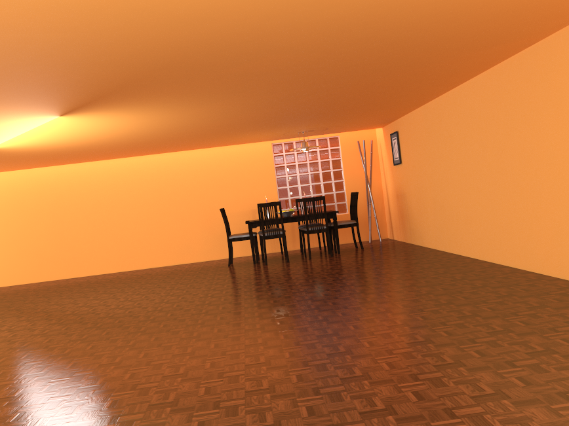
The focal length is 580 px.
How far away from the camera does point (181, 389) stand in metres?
2.68

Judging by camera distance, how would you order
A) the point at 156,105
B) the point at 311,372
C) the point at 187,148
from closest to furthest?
the point at 311,372 → the point at 156,105 → the point at 187,148

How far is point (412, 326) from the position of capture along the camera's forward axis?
336 cm

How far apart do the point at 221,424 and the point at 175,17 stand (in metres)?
1.80

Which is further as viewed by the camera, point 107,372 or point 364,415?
point 107,372

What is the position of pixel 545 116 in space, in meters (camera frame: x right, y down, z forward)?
(1.87, -0.70, 4.21)

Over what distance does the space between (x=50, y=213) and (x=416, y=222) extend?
5.50 meters

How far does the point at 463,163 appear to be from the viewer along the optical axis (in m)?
5.85

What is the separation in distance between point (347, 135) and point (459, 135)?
11.5 ft

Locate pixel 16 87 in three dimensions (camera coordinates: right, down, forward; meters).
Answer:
(-1.68, -0.79, 3.61)

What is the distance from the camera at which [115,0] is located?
240 centimetres

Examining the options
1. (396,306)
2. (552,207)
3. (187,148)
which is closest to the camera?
(396,306)

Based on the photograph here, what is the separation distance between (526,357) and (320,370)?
0.91 m

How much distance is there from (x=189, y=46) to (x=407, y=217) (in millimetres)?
5446

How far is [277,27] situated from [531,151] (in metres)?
2.43

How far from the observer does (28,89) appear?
146 inches

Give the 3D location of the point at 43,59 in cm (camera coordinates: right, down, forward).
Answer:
(-129, -82, 310)

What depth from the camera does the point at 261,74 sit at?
13.5 ft

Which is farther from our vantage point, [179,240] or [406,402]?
[179,240]

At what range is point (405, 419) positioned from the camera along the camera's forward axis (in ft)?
6.66

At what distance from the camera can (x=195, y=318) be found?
4.40 meters

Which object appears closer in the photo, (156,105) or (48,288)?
(156,105)

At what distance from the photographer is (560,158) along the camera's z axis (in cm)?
409
